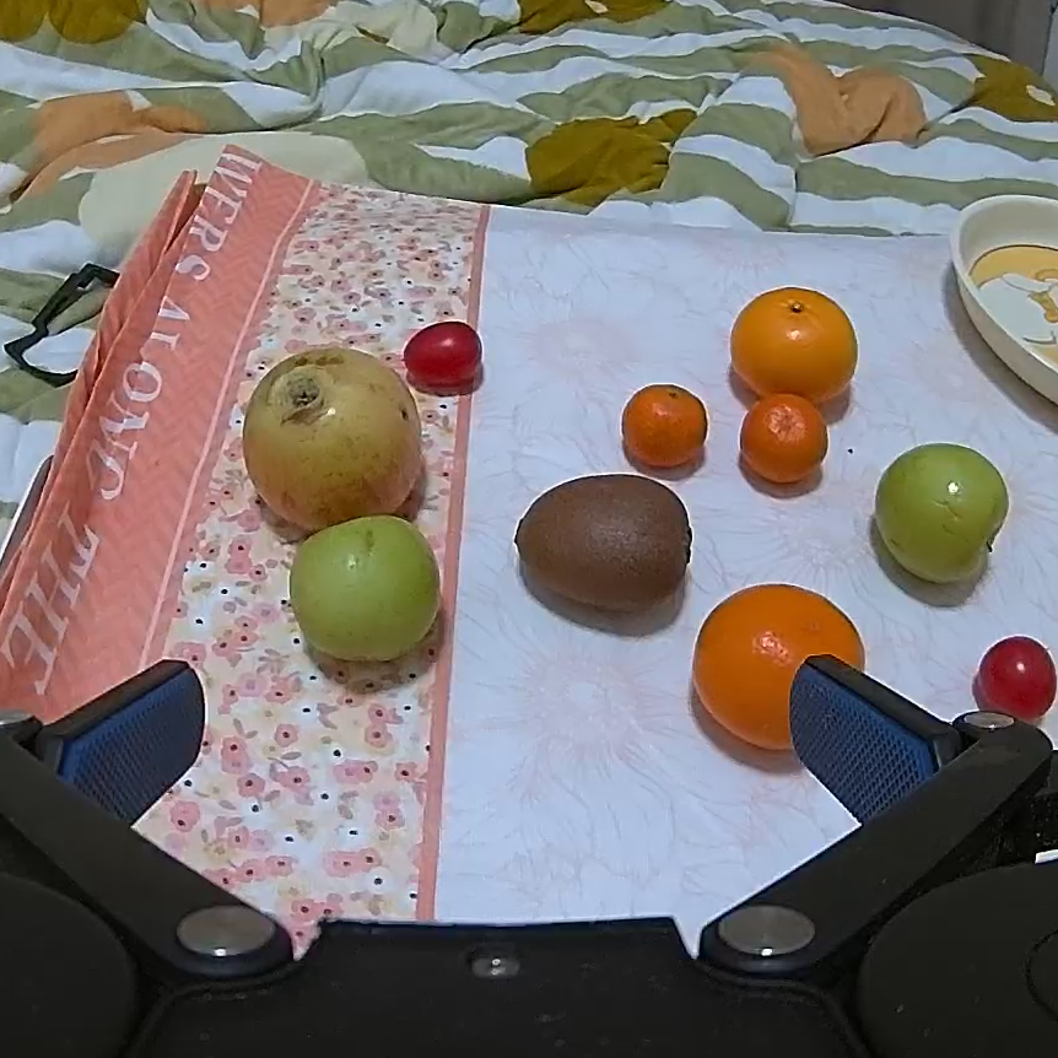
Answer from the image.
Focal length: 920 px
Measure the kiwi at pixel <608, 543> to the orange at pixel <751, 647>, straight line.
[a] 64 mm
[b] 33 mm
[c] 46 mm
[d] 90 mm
[a] 64 mm
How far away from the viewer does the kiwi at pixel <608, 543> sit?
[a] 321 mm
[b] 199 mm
[a] 321 mm
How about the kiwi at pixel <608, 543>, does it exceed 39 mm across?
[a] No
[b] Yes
[b] Yes
